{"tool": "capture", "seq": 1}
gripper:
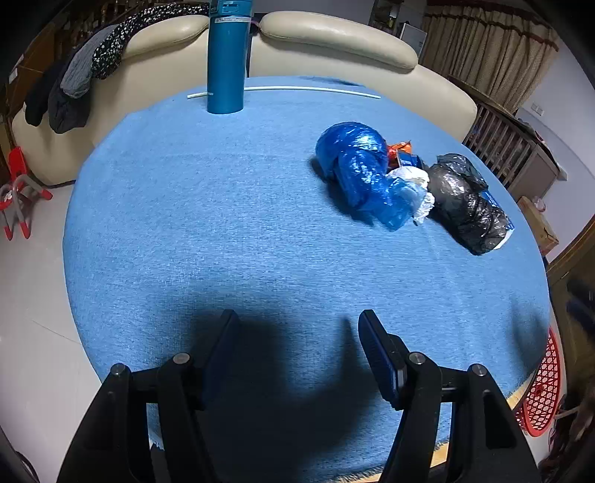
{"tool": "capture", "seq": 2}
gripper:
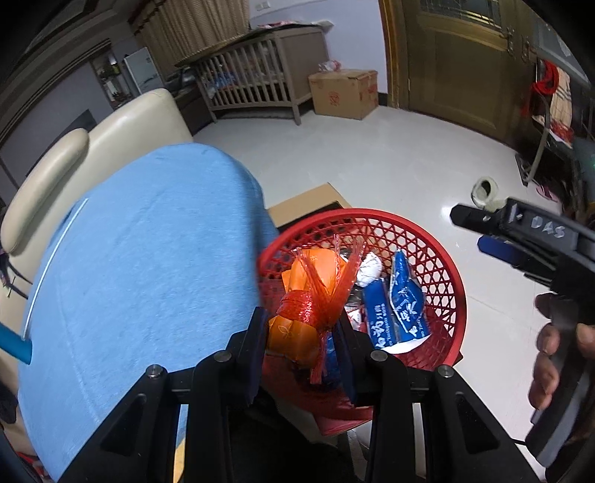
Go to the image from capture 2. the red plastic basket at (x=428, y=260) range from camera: 24.7 cm
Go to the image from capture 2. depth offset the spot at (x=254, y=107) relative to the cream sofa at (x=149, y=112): 138.3 cm
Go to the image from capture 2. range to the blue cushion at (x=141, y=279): 22.9 cm
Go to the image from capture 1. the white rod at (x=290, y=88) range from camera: 44.9 cm
